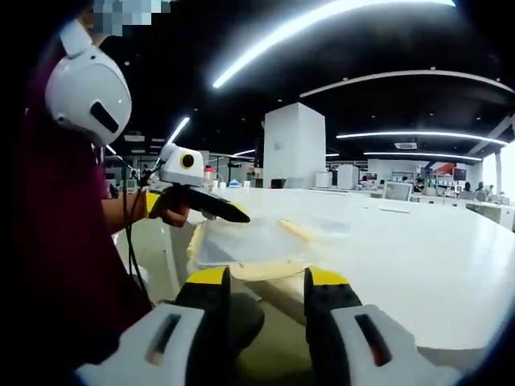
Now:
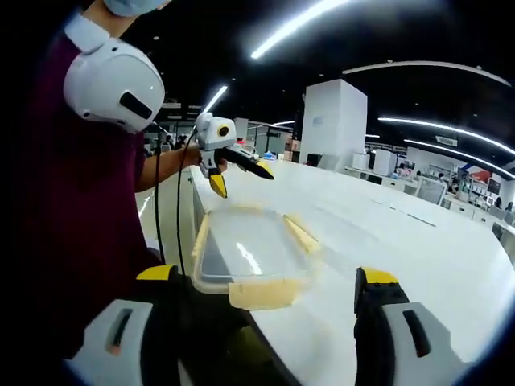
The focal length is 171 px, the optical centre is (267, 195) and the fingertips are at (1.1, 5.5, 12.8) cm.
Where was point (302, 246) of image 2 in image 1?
[301, 237]
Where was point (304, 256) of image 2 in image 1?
[305, 244]
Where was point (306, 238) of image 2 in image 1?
[302, 230]
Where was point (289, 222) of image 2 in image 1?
[283, 222]
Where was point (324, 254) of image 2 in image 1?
[321, 241]
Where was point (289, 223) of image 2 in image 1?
[283, 223]
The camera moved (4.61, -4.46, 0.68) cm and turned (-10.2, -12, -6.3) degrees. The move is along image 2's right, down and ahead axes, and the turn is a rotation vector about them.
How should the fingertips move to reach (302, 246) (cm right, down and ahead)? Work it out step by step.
In image 1: (301, 237)
Lens distortion: small
With the camera's turn undone = (301, 237) rotated by (10.2, 12, 6.3) degrees = (335, 213)
Disparity in x = 335 - 302 = 33 px
Pixels from centre = 335 - 267 = 68 px
Depth = (focal length * move right - pixels from centre * move ahead) / disparity = (171 * 4.61 - 68 * 0.68) / 33 = (788.31 - 46.24) / 33 = 742.07 / 33 = 22.5 cm
Right of the camera: about 4.9 cm
Down from the camera: about 7.0 cm
Offset = (right, down, depth) - fingertips = (4.9, 7.0, 22.5) - (1.1, 5.5, 12.8) = (3.8, 1.5, 9.7) cm
Is that point where the fingertips would close? no
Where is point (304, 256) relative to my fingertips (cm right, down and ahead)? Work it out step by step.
In image 1: (305, 244)
Lens distortion: small
With the camera's turn undone = (305, 244) rotated by (10.2, 12, 6.3) degrees = (338, 220)
Disparity in y = 220 - 256 = -36 px
Pixels from centre = 220 - 195 = 25 px
Depth = (focal length * move down - pixels from centre * move ahead) / disparity = (171 * (-4.46) - 25 * 0.68) / (-36) = (-762.66 - 17) / (-36) = -779.66 / (-36) = 21.7 cm
Right of the camera: about 5.0 cm
Down from the camera: about 8.2 cm
Offset = (right, down, depth) - fingertips = (5.0, 8.2, 21.7) - (1.1, 5.5, 12.8) = (3.9, 2.7, 8.9) cm
Is that point where the fingertips would close? no
